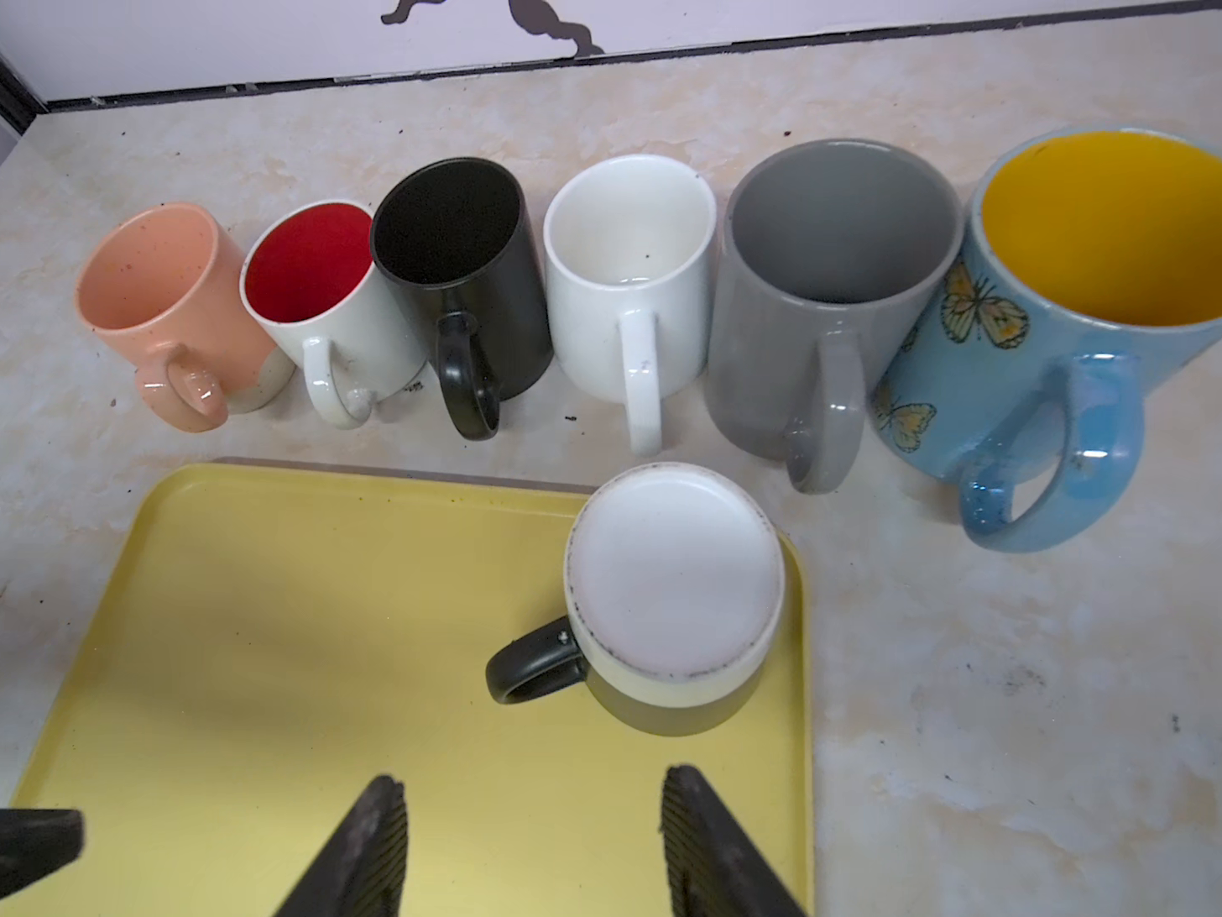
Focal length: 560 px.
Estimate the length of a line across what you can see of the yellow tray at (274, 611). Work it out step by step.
Real size ≈ 38.8 cm
Edge pixels: (41, 735), (812, 735)
Size in the image = 812 - 41 = 771 px
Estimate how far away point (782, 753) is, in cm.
23.8
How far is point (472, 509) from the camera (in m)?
0.315
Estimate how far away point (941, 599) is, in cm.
25.3
